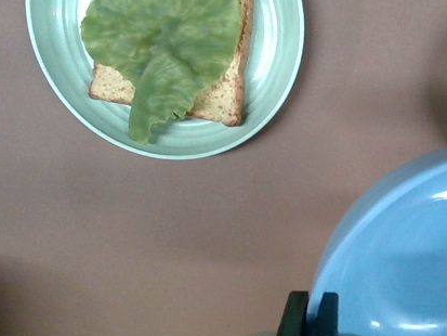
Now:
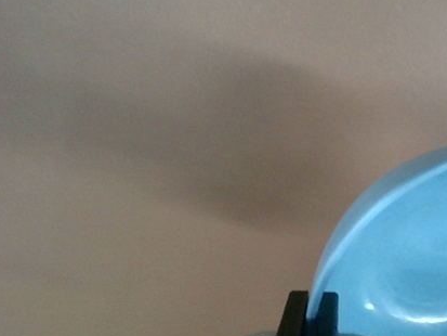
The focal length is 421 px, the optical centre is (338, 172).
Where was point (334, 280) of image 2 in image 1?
moved
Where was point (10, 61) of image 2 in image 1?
hidden
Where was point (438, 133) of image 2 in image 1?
out of view
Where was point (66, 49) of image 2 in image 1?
hidden
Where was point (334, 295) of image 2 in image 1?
on the gripper
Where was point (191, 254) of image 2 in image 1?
out of view
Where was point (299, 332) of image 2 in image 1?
on the gripper
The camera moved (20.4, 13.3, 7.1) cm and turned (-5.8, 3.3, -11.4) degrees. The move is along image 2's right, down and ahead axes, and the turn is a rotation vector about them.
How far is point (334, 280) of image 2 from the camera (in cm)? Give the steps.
Match in image 1: it moved, so can't triangulate
Estimated depth ≈ 18.0 cm
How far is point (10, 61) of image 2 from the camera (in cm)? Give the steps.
Match in image 1: hidden, so can't triangulate
Estimated depth ≈ 31.7 cm
